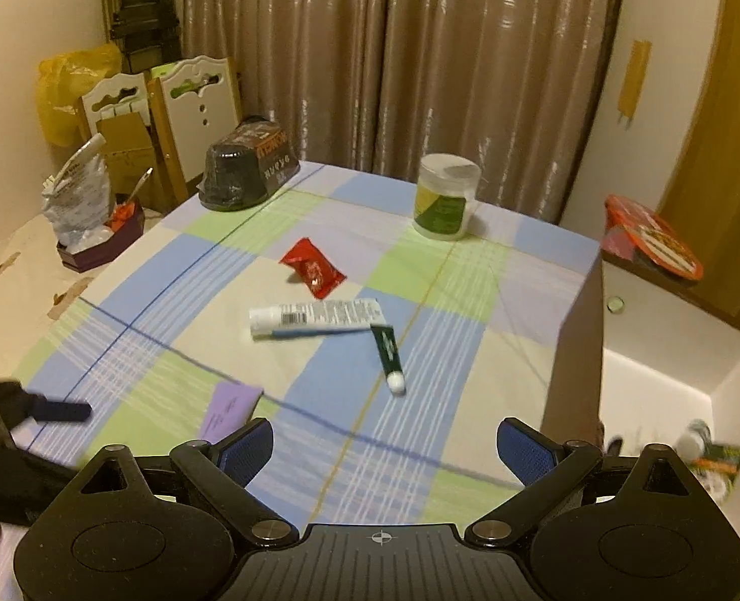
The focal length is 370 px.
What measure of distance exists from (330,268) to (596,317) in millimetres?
283

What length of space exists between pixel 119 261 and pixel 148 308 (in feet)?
0.439

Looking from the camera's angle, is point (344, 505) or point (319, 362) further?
point (319, 362)

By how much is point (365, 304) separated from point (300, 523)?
0.759 feet

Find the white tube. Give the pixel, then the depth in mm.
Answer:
[313, 317], 366 mm

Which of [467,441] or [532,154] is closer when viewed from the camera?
[467,441]

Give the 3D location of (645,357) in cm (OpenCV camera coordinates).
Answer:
(31.6, 5.9, 34.6)

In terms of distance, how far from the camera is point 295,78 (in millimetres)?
1377

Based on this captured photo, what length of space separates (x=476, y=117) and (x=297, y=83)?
746 millimetres

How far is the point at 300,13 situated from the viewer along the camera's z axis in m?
1.166

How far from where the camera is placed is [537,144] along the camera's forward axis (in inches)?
48.34

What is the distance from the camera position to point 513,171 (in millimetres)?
1339

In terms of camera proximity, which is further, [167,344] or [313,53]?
[313,53]

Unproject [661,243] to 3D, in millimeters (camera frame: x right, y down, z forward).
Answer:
(391, -86, 393)

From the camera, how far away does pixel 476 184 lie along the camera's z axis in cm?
46.4

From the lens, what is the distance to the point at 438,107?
1.306m

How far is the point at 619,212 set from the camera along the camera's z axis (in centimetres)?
44.2

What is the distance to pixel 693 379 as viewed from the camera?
0.319m
